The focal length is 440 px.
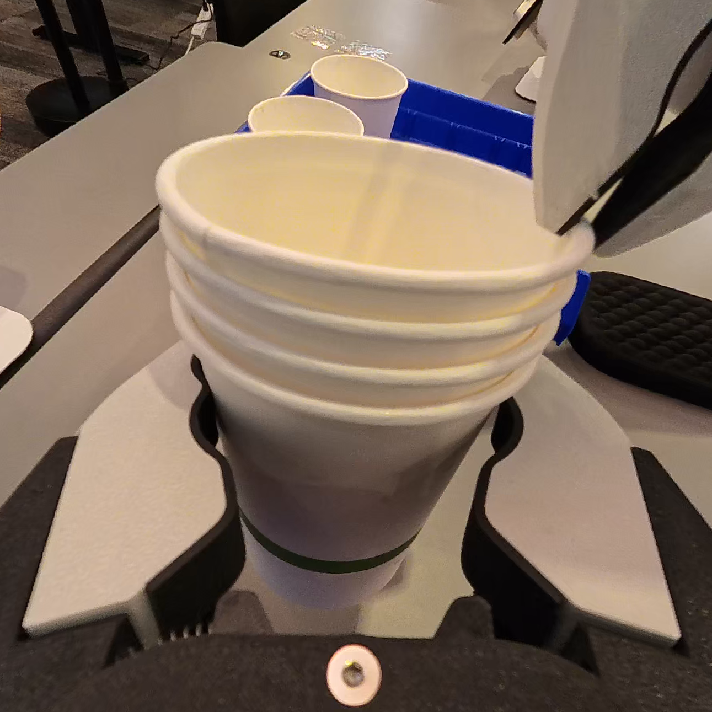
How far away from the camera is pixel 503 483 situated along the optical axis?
0.08m

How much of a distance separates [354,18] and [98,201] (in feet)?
2.50

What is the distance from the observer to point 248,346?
0.07m

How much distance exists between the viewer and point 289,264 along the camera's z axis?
6.3 centimetres

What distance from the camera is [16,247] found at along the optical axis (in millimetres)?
387

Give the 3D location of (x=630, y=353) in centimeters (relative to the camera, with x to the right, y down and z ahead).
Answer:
(23.2, -0.1, 37.3)

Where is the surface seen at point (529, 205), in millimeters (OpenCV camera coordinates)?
(44, -37, 112)

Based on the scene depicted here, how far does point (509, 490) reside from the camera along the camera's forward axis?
0.08 meters

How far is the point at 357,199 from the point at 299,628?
0.23m

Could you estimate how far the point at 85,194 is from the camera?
440 mm

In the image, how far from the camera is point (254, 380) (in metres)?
0.08

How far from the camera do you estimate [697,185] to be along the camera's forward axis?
0.266 feet

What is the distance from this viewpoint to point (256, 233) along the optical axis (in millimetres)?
123

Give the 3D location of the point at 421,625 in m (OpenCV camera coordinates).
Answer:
(0.038, 0.154, 0.249)
